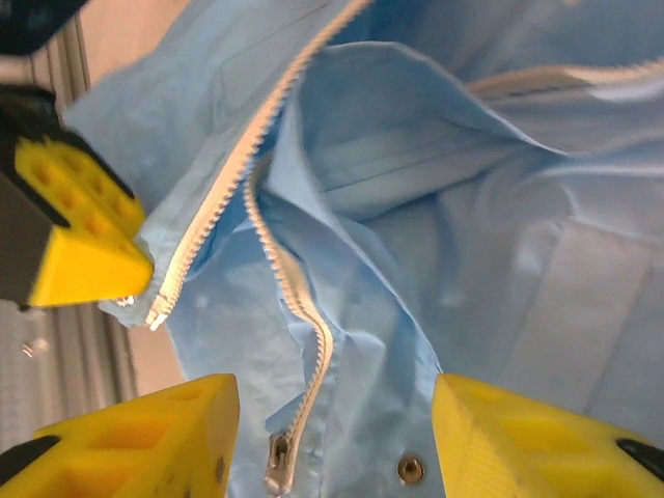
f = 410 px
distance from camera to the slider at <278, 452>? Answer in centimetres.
~17.7 cm
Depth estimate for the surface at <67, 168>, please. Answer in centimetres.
~16.0 cm
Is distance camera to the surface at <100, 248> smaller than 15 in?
Yes
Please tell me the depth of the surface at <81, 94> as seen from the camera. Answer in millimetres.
~392 mm
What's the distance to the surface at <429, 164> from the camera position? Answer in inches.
~7.2 in
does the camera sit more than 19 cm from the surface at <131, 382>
Yes
